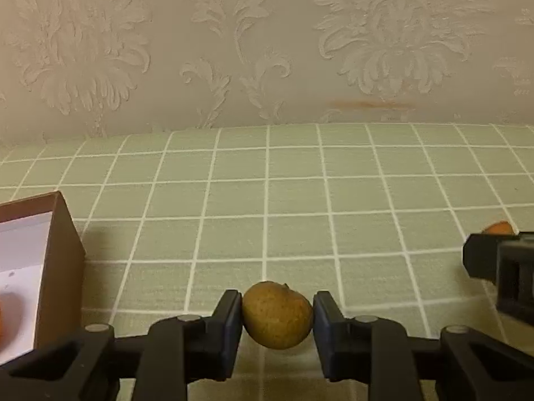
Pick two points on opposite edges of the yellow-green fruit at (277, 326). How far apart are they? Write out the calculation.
Actual size ≈ 2.4 cm
Edges: (277, 282), (277, 350)
Size in pixels = 350 − 282 = 68 px
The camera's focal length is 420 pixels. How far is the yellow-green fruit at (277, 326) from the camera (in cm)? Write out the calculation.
Distance from the camera = focal length × actual size / size in pixels = 420 × 2.4 / 68 = 14.8 cm
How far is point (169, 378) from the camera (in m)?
0.073
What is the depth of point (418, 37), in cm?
30.6
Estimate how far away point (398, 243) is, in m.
0.221
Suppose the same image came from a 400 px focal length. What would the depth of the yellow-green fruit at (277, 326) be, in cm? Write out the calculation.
Distance from the camera = focal length × actual size / size in pixels = 400 × 2.4 / 68 = 14.1 cm
